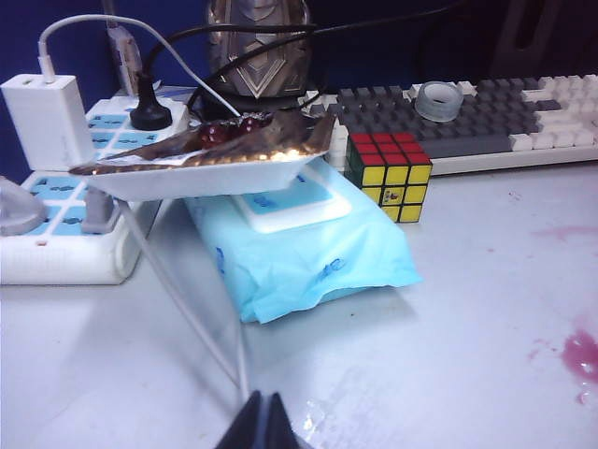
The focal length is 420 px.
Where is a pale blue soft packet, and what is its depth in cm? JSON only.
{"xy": [278, 273], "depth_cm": 23.7}
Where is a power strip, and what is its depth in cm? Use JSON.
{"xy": [54, 254], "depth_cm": 27.2}
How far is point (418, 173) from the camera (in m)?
0.329
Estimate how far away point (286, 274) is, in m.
0.238
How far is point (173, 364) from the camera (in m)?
0.241
